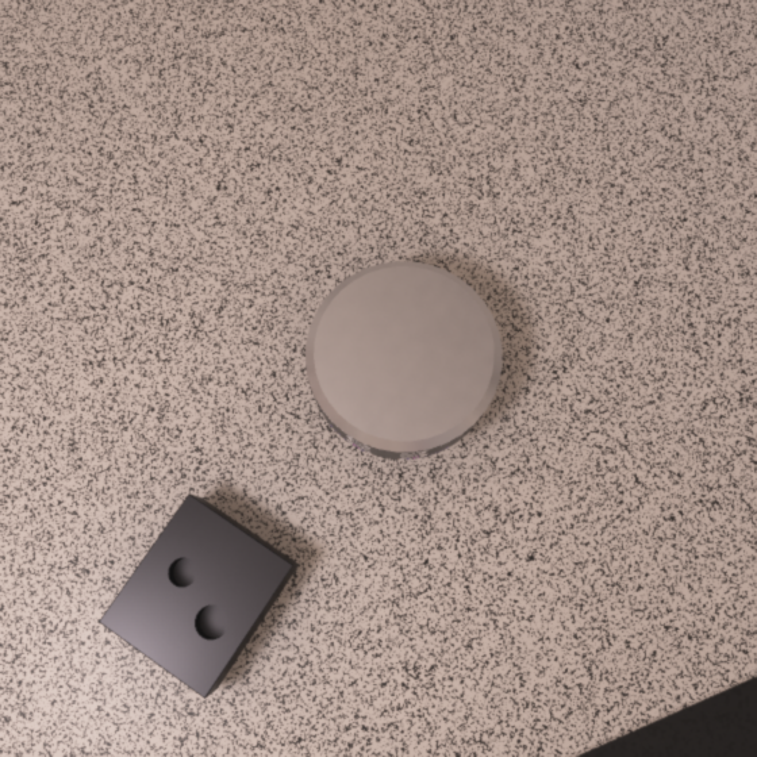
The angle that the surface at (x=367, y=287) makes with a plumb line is 90 deg.
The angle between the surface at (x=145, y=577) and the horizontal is 0 deg.
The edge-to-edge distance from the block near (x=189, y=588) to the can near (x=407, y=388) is 6 centimetres.
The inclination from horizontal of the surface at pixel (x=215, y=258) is 0 deg.
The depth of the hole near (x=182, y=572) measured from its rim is 1 centimetre.
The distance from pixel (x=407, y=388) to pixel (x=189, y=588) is 12 centimetres.
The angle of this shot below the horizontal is 77 deg.
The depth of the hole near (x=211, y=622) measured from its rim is 1 centimetre.
